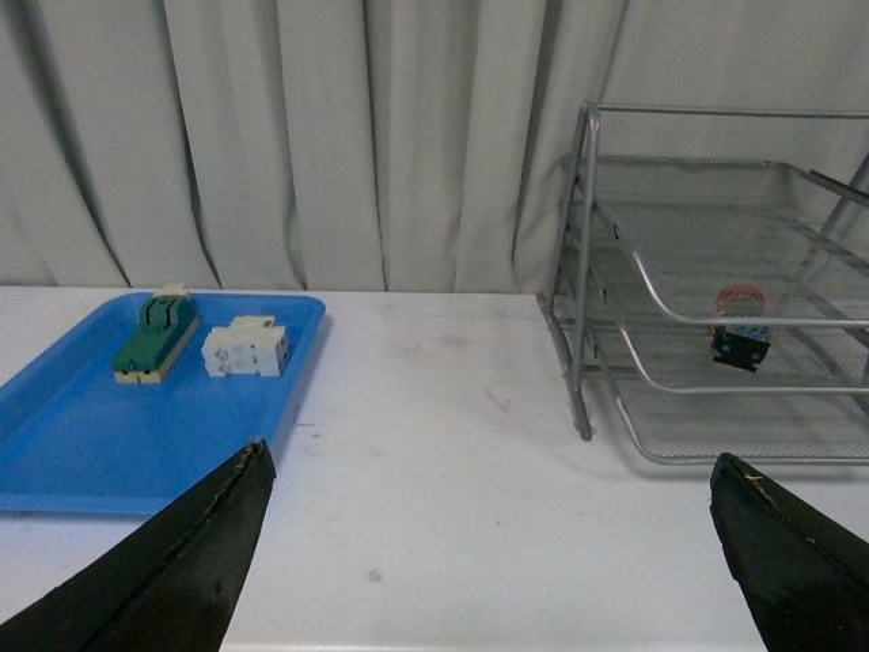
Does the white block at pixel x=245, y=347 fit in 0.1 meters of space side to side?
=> Yes
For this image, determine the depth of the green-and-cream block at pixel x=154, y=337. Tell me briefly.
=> Looks like 0.585 meters.
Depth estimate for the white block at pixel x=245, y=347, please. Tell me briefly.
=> 0.560 meters, roughly.
